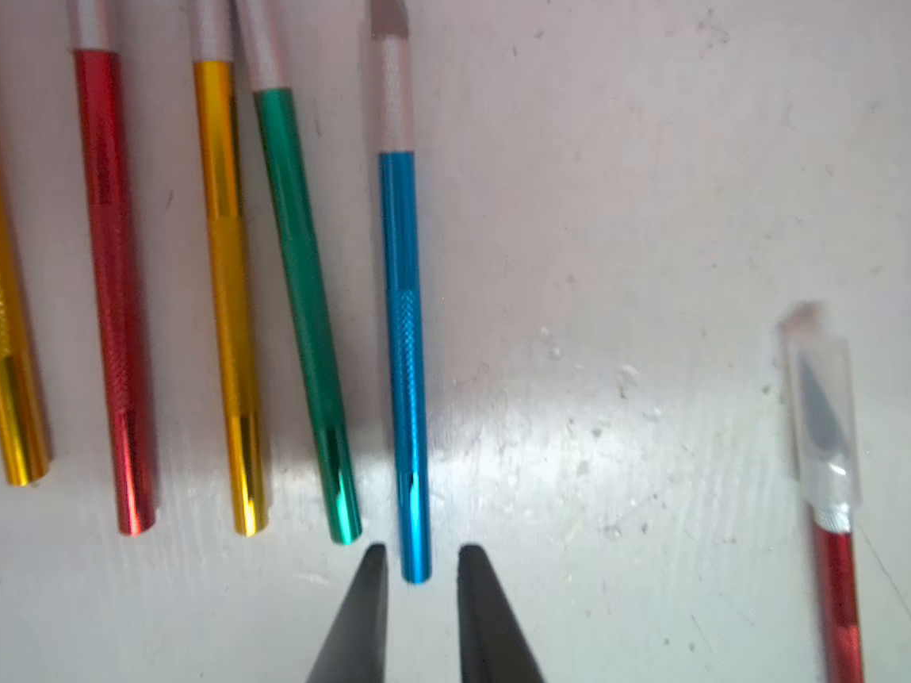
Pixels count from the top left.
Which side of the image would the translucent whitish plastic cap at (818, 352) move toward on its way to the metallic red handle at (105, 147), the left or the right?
left
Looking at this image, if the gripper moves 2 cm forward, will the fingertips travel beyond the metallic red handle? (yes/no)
no
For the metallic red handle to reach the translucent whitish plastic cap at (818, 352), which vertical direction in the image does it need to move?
down
